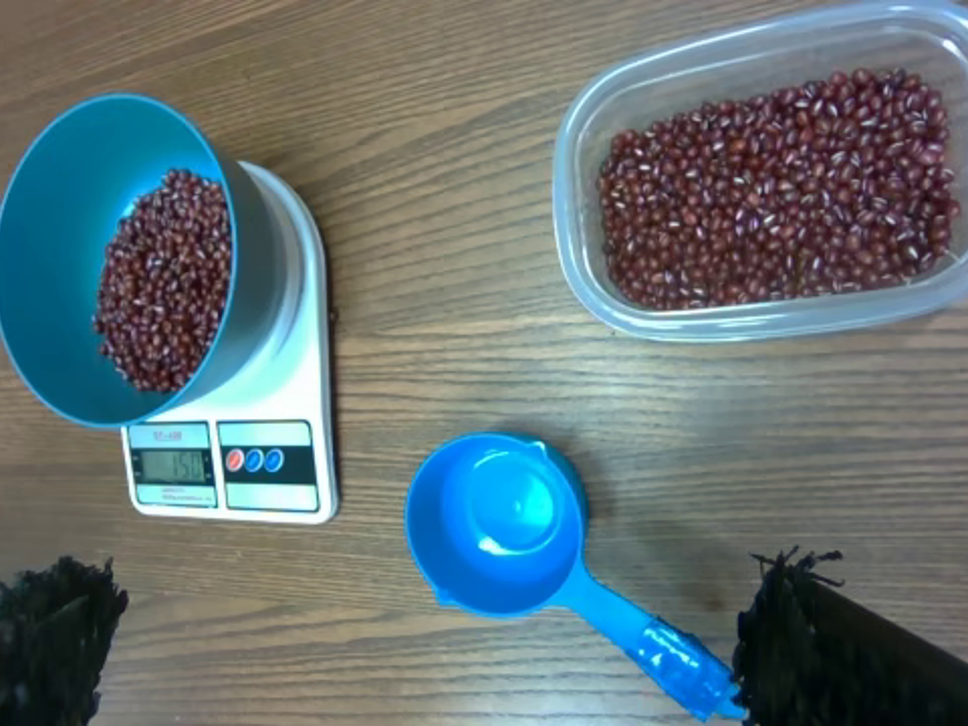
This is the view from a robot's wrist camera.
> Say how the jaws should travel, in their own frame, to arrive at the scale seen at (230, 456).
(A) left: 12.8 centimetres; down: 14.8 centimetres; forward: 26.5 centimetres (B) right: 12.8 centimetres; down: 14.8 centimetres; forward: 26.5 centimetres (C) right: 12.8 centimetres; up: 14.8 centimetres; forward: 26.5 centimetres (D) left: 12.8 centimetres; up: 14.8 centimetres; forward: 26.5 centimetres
A
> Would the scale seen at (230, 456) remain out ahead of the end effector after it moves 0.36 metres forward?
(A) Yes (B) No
B
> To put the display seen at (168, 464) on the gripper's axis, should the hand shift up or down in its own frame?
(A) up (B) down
B
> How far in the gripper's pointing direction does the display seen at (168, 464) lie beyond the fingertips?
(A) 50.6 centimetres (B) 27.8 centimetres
B
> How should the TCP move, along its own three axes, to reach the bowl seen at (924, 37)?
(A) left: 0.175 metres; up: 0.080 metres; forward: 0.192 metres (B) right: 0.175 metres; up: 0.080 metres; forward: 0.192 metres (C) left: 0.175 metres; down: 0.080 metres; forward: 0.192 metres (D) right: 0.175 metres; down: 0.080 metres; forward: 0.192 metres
B
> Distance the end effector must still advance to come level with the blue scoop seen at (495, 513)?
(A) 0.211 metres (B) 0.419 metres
A
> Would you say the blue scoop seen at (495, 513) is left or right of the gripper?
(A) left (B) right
B
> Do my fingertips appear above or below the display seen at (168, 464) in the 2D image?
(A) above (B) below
B
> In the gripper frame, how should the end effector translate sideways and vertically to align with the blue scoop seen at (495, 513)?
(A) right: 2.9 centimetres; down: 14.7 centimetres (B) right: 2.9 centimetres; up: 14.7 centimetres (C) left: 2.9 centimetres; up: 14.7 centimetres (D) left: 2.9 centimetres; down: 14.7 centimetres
A
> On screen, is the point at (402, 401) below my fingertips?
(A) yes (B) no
B
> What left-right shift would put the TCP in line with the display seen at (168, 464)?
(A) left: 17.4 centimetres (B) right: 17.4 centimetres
A
